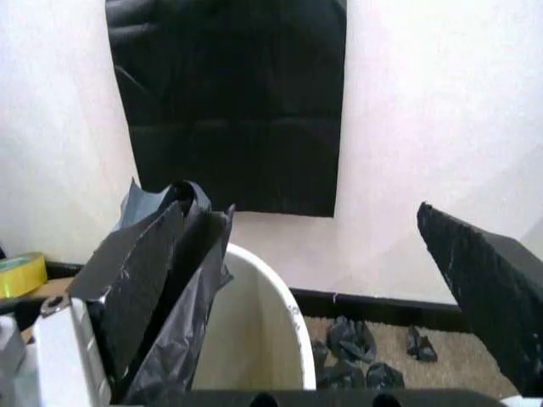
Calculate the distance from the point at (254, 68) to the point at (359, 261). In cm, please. About 29.6 cm, straight-line.
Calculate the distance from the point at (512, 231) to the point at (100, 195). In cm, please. About 68.1 cm, straight-line.
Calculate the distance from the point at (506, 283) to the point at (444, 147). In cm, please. About 33.8 cm, straight-line.
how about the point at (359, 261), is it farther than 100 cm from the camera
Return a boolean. False
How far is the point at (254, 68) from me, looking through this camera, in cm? It's roughly 34.3 cm from the lens.
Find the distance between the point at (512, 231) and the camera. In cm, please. Depth: 40.0 cm.
